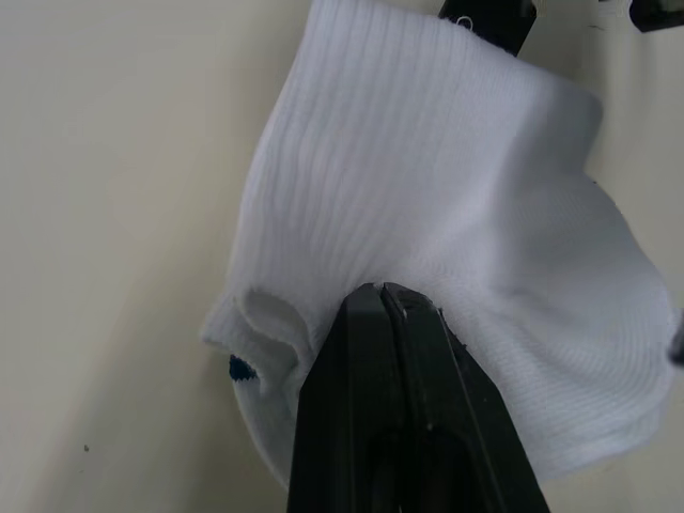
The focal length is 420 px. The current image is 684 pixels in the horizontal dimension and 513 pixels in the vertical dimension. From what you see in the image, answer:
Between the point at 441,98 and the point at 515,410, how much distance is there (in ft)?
0.213

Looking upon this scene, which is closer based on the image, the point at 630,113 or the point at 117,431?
the point at 117,431

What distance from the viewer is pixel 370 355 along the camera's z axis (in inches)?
2.53

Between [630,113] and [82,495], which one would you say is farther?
[630,113]

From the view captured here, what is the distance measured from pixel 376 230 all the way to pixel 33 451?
9.1 centimetres

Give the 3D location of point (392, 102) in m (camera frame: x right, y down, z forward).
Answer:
(0.010, -0.031, 0.084)

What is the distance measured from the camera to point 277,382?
7.8cm

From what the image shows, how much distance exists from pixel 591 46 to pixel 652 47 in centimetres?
2.4

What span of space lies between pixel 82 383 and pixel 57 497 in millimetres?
24

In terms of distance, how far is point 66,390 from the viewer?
98 millimetres

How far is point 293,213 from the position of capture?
79 mm

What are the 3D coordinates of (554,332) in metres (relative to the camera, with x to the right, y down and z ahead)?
(0.046, 0.016, 0.089)

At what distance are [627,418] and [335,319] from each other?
59 mm

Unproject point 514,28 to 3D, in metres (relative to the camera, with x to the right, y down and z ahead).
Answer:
(0.059, -0.078, 0.142)

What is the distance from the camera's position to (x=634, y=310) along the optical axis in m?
0.088

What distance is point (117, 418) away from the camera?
3.73 inches

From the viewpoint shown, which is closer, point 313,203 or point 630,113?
point 313,203

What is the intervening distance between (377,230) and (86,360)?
76 mm

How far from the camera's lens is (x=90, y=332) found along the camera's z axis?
10.3 centimetres

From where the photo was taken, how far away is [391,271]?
9.4cm

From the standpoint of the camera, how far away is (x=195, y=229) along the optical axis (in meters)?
0.111
